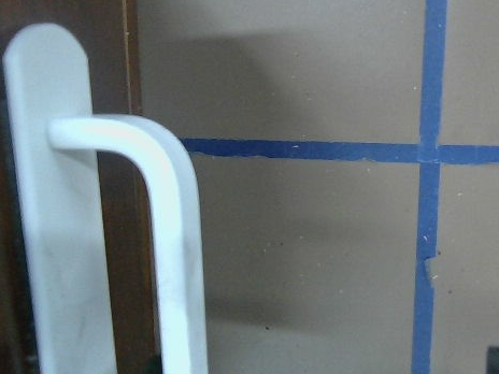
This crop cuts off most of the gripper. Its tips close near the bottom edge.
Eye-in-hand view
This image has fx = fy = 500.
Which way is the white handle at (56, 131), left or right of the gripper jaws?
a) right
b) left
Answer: b) left
